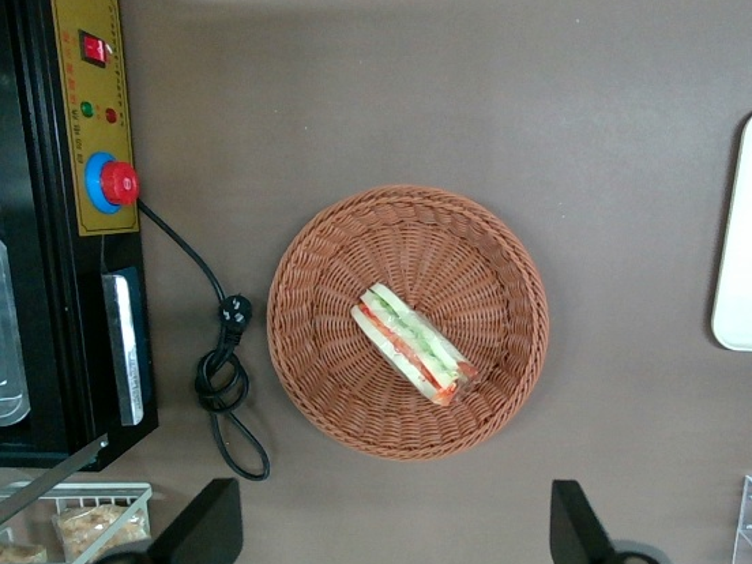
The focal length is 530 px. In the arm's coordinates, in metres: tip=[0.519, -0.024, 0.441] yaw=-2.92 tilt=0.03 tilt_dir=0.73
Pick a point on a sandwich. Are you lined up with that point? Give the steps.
Sandwich: at (414, 345)
Spot straight below the gripper: (435, 296)
Offset right in the picture ≈ -0.019 m
Offset up in the picture ≈ -0.037 m
Picture right, in the arm's axes = (cos(yaw), sin(yaw)) = (cos(-2.92), sin(-2.92)) = (-0.976, -0.220)
Picture up, in the arm's axes = (-sin(yaw), cos(yaw)) = (0.220, -0.976)
Move = offset right * picture right + offset up * picture up = -0.019 * (-0.976, -0.220) + (-0.037) * (0.220, -0.976) = (0.010, 0.040) m
New position = tip + move = (0.519, -0.024) + (0.010, 0.040) = (0.529, 0.016) m
Distance to move = sqrt(0.010^2 + 0.040^2) = 0.041 m
Lined up (within 0.02 m)? 0.041 >= 0.02, so no
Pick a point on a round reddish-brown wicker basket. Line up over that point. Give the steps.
Round reddish-brown wicker basket: at (314, 256)
Spot straight below the gripper: (435, 296)
Offset right in the picture ≈ -0.127 m
Offset up in the picture ≈ 0.045 m
Picture right, in the arm's axes = (cos(yaw), sin(yaw)) = (cos(-2.92), sin(-2.92)) = (-0.976, -0.220)
Picture up, in the arm's axes = (-sin(yaw), cos(yaw)) = (0.220, -0.976)
Move = offset right * picture right + offset up * picture up = -0.127 * (-0.976, -0.220) + 0.045 * (0.220, -0.976) = (0.134, -0.016) m
New position = tip + move = (0.519, -0.024) + (0.134, -0.016) = (0.653, -0.040) m
Distance to move = sqrt(0.134^2 + (-0.016)^2) = 0.135 m
Lined up to begin with (within 0.02 m)? 0.135 >= 0.02, so no
